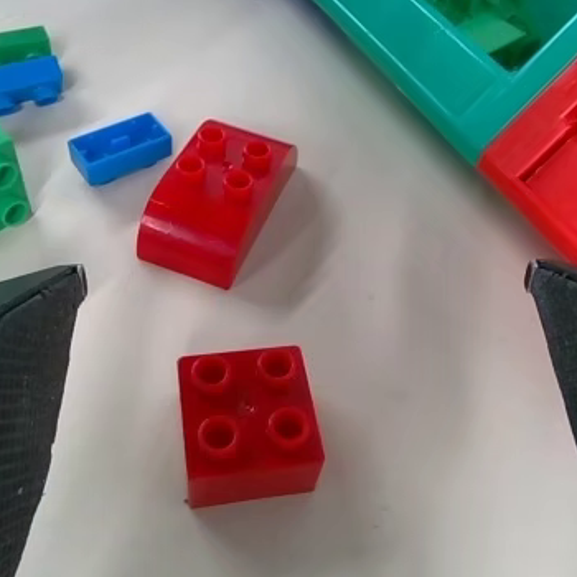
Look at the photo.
To grasp the red square block, what opening width is needed? Round it.
3cm
Distance of the red square block from the lens?
Options: 15cm | 4cm | 8cm
15cm
